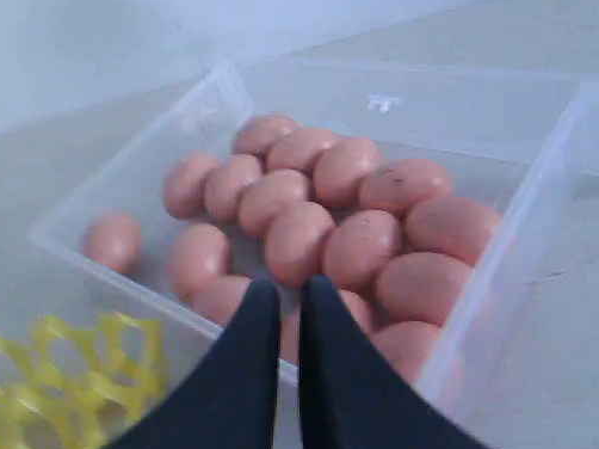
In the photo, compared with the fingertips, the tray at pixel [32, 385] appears lower.
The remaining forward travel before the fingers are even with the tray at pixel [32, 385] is 185 millimeters.
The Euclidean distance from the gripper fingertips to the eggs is 236 millimeters.
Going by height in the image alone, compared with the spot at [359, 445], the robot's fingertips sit higher.
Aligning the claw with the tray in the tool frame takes 151 millimeters to the left and 175 millimeters down.
